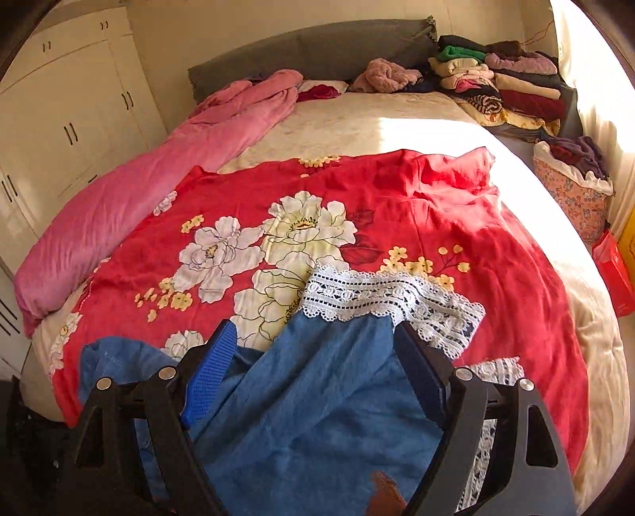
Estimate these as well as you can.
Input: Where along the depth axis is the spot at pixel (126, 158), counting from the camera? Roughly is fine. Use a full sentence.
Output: The camera is separated from the spot at pixel (126, 158) by 179 cm.
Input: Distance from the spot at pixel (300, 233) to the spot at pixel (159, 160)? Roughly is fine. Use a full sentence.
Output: Measured in 3D, the distance from the spot at pixel (159, 160) to the spot at pixel (300, 233) is 55 cm.
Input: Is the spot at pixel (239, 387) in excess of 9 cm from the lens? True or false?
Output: true
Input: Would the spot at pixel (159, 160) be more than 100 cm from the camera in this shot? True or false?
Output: false
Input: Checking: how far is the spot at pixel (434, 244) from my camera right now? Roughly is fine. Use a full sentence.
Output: The distance from the camera to the spot at pixel (434, 244) is 29 cm.
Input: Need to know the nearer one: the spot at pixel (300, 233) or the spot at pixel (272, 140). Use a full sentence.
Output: Looking at the spot at pixel (300, 233) and the spot at pixel (272, 140), what sits nearer the lens is the spot at pixel (300, 233).
